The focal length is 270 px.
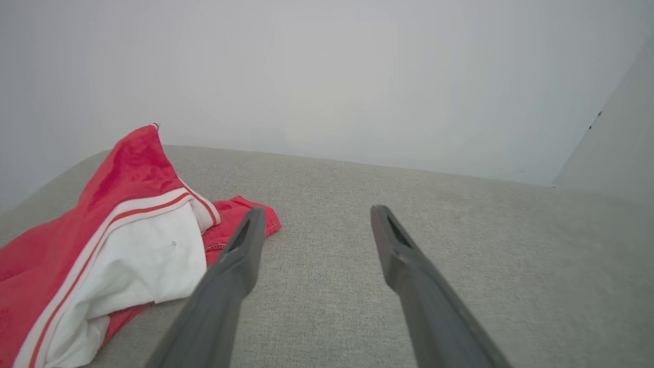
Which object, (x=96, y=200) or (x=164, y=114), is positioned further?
(x=164, y=114)

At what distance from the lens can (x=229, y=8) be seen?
0.44 metres

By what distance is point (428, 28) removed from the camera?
1.593 feet

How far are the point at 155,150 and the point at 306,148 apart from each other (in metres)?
0.41

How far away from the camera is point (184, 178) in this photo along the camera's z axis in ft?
1.18

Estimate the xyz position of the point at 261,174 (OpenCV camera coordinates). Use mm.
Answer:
(-97, -14, 390)

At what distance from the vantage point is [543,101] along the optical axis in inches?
23.13

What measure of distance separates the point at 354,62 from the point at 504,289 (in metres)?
0.44

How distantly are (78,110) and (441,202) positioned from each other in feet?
2.33

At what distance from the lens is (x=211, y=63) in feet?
1.60

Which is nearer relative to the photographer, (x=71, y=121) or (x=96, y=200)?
(x=96, y=200)

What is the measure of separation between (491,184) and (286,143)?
403 millimetres

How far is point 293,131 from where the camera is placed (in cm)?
57.9

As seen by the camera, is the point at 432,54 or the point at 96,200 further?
the point at 432,54

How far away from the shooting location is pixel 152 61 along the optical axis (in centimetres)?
47.4

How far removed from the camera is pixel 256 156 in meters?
0.44

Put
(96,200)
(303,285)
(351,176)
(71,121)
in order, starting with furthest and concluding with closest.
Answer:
(71,121)
(351,176)
(303,285)
(96,200)

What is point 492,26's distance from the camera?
493 mm

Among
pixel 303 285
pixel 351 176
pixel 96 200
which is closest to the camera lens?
pixel 96 200

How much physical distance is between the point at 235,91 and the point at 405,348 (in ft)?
1.65

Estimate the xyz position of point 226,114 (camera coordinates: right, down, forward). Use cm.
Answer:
(-21.1, -14.6, 54.5)

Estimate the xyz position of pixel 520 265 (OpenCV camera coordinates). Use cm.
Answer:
(21.1, 8.9, 29.4)

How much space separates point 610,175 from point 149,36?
1.18 metres
